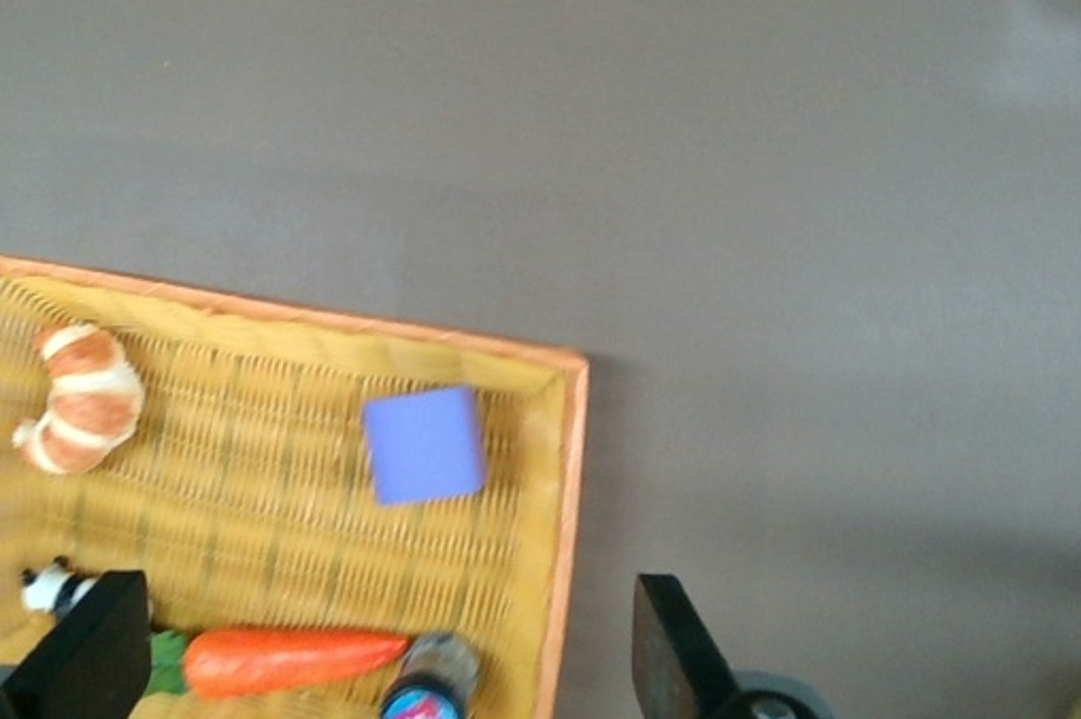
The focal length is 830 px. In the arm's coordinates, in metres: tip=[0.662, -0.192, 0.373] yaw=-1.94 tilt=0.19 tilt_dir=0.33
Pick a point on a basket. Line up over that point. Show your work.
Basket: pixel (239, 498)
Going straight down, the gripper lands at: (497, 439)
Offset right in the picture: about -0.173 m
Offset up in the picture: about -0.040 m
Picture right, in the arm's axes = (cos(yaw), sin(yaw)) = (cos(-1.94), sin(-1.94)) = (-0.361, -0.933)
Picture up, in the arm's axes = (-sin(yaw), cos(yaw)) = (0.933, -0.361)
Move = offset right * picture right + offset up * picture up = -0.173 * (-0.361, -0.933) + (-0.040) * (0.933, -0.361) = (0.025, 0.176) m
New position = tip + move = (0.662, -0.192) + (0.025, 0.176) = (0.687, -0.016) m
Length of the move = sqrt(0.025^2 + 0.176^2) = 0.178 m
Already lined up (within 0.02 m)? 0.178 >= 0.02, so no
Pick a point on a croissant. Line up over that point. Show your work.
Croissant: pixel (92, 409)
Going straight down, the gripper lands at: (497, 439)
Offset right in the picture: about -0.249 m
Offset up in the picture: about 0.024 m
Picture right, in the arm's axes = (cos(yaw), sin(yaw)) = (cos(-1.94), sin(-1.94)) = (-0.361, -0.933)
Picture up, in the arm's axes = (-sin(yaw), cos(yaw)) = (0.933, -0.361)
Move = offset right * picture right + offset up * picture up = -0.249 * (-0.361, -0.933) + 0.024 * (0.933, -0.361) = (0.112, 0.224) m
New position = tip + move = (0.662, -0.192) + (0.112, 0.224) = (0.774, 0.032) m
Length of the move = sqrt(0.112^2 + 0.224^2) = 0.250 m
Already lined up (within 0.02 m)? 0.250 >= 0.02, so no
